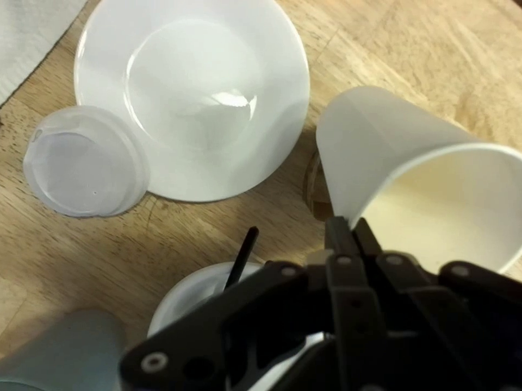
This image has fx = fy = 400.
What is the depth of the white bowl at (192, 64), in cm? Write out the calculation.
Actual span ≈ 17.4 cm
Opposite edges: (76, 100), (308, 100)
Apparent span = 308 - 76 = 232 px
Distance = focal length · actual span / apparent span = 400 · 17.4 / 232 = 30.0 cm
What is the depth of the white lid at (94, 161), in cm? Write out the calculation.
Actual span ≈ 8.6 cm
Opposite edges: (23, 161), (146, 161)
Apparent span = 146 - 23 = 123 px
Distance = focal length · actual span / apparent span = 400 · 8.6 / 123 = 28.0 cm
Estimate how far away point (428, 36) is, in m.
0.321
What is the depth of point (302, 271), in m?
0.121
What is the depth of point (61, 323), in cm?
30.1
